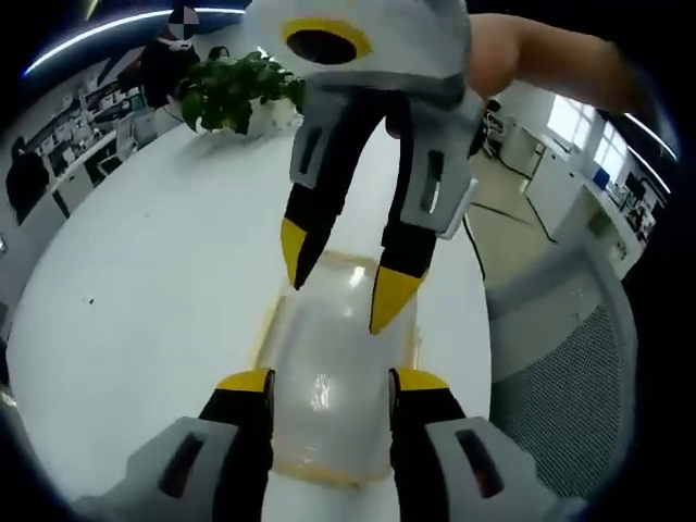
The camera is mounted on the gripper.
By my estimate, the potted plant at pixel x=234, y=94 is 16in from the camera.
The spot at pixel x=253, y=285 is at a depth of 10in.
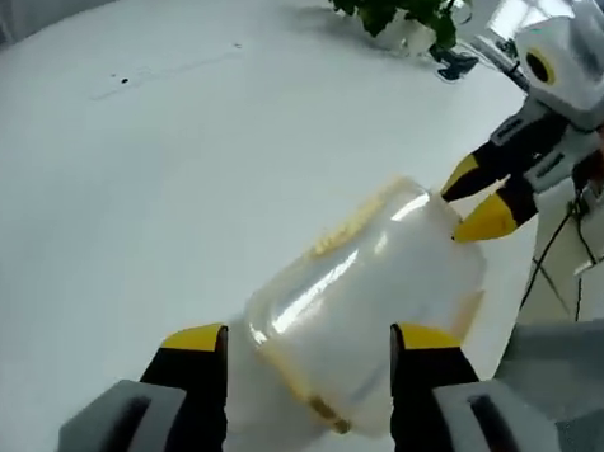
By my estimate, the spot at pixel x=178, y=201 is 9in from the camera.
The spot at pixel x=448, y=121 is at a depth of 17in.
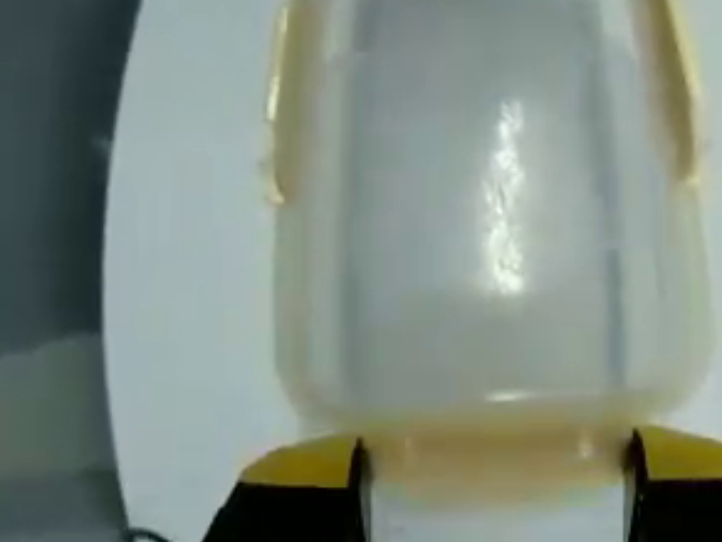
By my estimate, the spot at pixel x=374, y=80 is 7in from the camera.
The spot at pixel x=90, y=300 is at a depth of 11in.
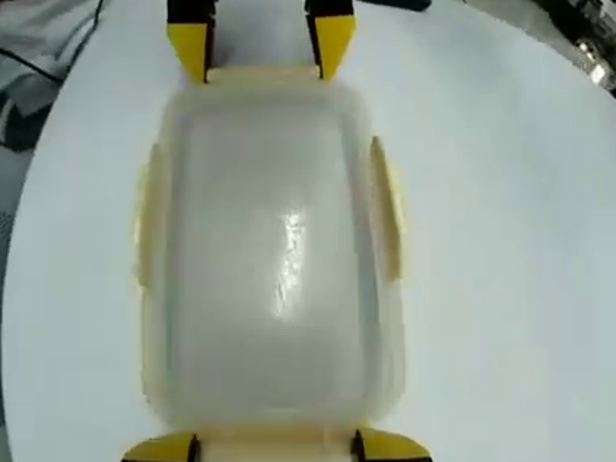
By my estimate, the spot at pixel x=351, y=138 is 7in from the camera.
The container at pixel x=269, y=268 is at a depth of 6in.
